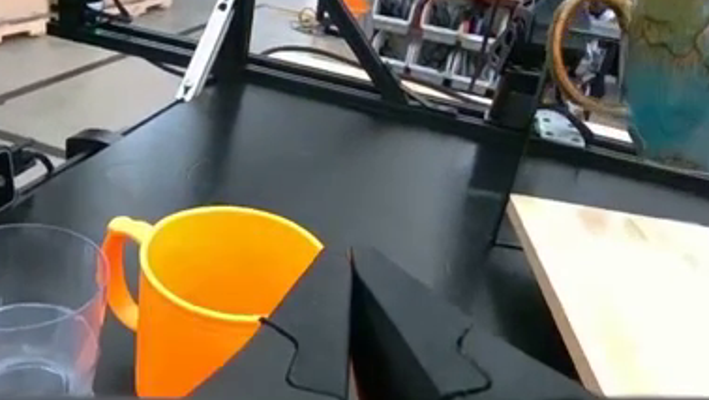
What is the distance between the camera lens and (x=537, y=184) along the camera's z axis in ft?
2.14

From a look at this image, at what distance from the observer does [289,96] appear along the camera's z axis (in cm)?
73.0

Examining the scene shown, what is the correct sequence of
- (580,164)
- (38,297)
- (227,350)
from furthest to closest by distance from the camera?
(580,164), (38,297), (227,350)

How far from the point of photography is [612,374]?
0.33m

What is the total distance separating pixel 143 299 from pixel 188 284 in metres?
0.05

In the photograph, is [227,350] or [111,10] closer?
[227,350]

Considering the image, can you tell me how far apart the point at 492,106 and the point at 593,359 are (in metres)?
0.45

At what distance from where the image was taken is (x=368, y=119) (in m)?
0.72

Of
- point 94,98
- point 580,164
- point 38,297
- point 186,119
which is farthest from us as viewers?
point 94,98

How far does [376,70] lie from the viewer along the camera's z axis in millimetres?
735

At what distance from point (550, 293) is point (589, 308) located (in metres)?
0.02

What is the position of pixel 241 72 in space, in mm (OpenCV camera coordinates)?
(-146, -163, 758)

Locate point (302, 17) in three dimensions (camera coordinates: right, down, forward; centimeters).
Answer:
(-26.6, -92.4, 302.6)

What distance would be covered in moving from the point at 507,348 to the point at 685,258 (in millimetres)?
447

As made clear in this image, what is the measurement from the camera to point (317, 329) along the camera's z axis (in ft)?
0.24

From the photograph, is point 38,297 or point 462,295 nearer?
point 38,297

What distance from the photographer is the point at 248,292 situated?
0.31 metres

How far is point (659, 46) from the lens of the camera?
1.165ft

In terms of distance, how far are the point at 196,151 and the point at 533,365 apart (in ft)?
1.68

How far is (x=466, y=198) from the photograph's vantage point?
58.3 cm

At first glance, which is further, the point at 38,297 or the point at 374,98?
the point at 374,98

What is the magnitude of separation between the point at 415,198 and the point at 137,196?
0.802 ft

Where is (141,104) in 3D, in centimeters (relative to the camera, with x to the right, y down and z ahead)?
(-91.5, -41.0, 250.5)
